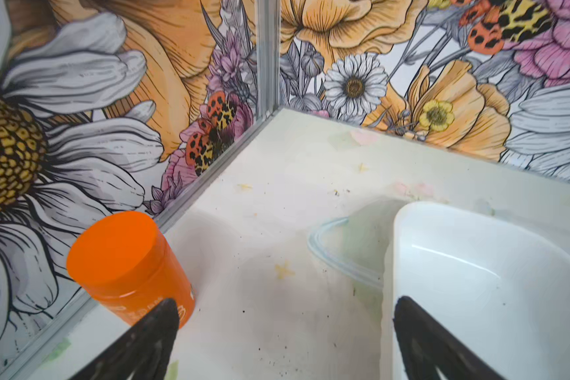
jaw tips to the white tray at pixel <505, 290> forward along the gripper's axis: 10.5 centimetres
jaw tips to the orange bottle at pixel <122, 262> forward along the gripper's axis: 4.3 centimetres
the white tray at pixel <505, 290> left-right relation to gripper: right
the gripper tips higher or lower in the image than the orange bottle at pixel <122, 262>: lower
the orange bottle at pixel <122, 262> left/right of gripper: left
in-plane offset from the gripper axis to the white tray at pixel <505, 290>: 24.0 centimetres right, 11.8 centimetres down
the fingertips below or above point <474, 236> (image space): below
